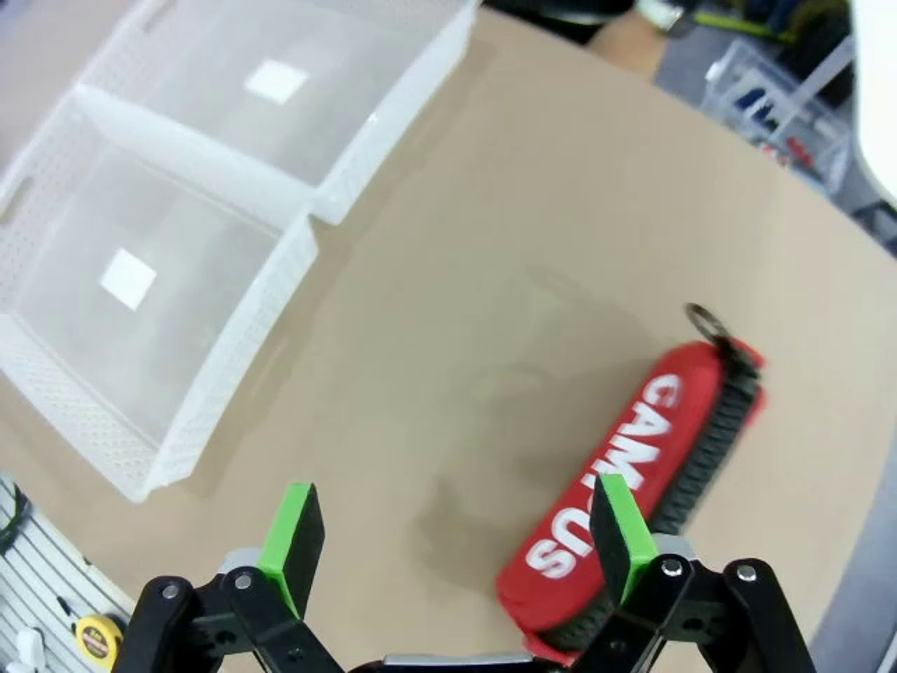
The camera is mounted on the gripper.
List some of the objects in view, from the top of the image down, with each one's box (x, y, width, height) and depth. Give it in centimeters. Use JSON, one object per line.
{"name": "white plastic basket", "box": [81, 0, 397, 224], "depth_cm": 38.4}
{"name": "clear plastic bin", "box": [701, 41, 150, 154], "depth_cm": 132.9}
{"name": "clear plastic bin", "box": [0, 98, 317, 403], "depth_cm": 35.3}
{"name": "yellow tape measure", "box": [76, 614, 47, 56], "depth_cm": 38.8}

